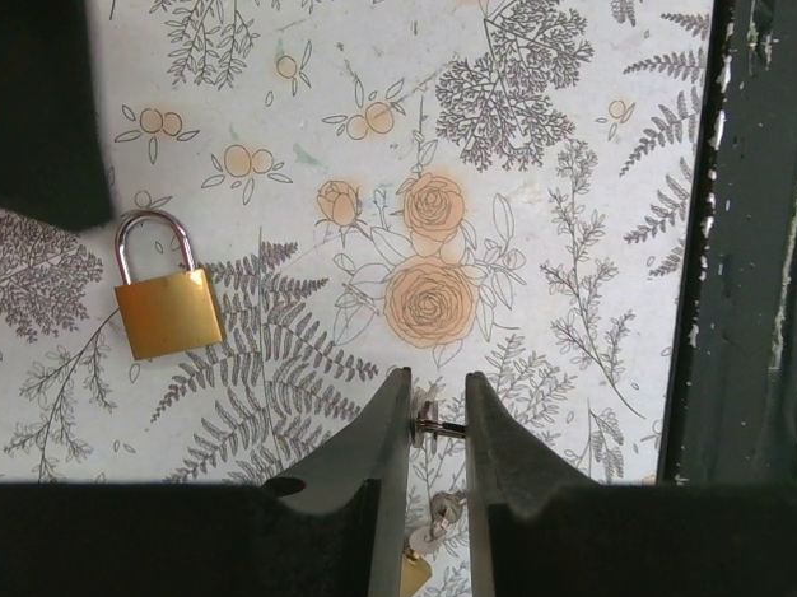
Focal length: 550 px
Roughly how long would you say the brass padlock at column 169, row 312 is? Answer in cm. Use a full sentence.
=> In the real world, the longest dimension of the brass padlock at column 169, row 312 is about 5.9 centimeters.
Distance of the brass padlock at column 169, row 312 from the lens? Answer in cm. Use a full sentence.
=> The brass padlock at column 169, row 312 appears at a camera distance of 21.8 centimeters.
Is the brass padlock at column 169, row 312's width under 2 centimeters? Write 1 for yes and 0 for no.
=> 0
